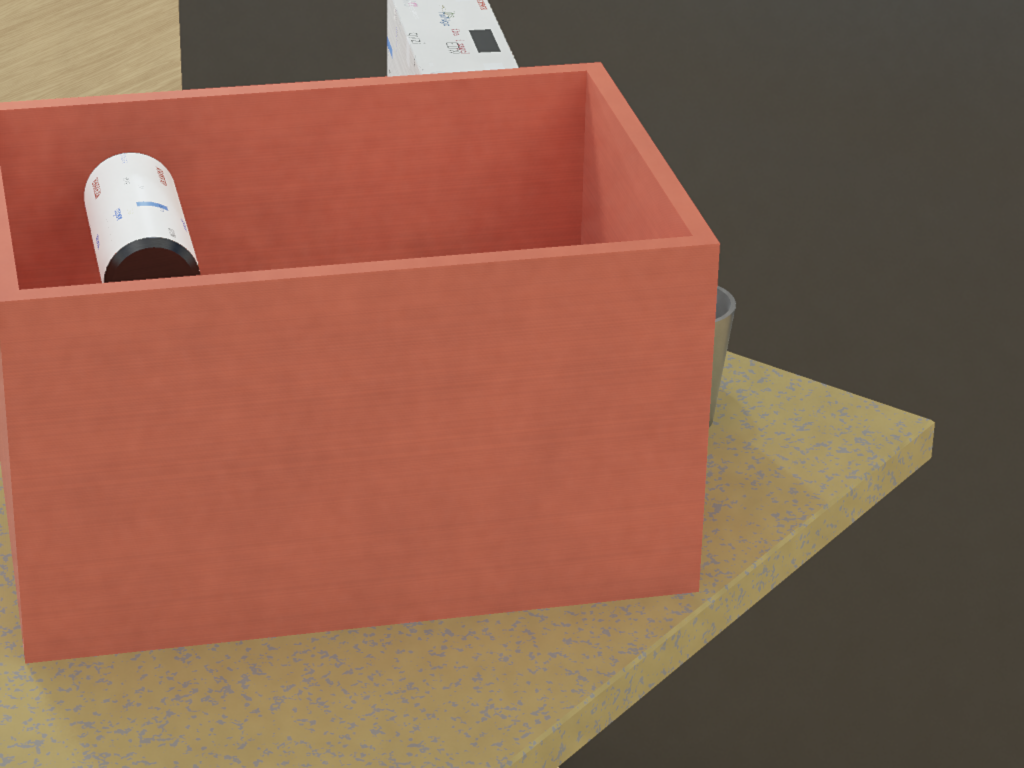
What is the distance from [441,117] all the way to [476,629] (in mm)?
329

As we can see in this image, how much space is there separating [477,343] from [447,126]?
25.1 cm

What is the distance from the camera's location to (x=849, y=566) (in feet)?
7.579

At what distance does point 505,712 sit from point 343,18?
1050mm

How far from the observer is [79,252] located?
168.9cm

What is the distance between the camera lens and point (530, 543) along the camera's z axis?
155.9 centimetres

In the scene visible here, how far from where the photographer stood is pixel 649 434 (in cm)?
154.3

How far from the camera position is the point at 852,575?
2.312 m

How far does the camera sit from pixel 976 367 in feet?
7.085

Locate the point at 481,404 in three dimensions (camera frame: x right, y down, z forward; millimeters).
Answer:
(-16, 11, 1510)

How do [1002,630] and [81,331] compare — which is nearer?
[81,331]

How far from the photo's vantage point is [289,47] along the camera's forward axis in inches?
96.92

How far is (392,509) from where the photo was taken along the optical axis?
1529 millimetres

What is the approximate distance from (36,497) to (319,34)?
3.369ft

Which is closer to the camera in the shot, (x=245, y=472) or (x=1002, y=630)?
(x=245, y=472)

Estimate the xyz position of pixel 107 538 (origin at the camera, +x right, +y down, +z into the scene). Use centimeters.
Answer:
(-21.6, 8.2, 149.9)

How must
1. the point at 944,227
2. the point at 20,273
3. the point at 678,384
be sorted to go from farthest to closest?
the point at 944,227
the point at 20,273
the point at 678,384
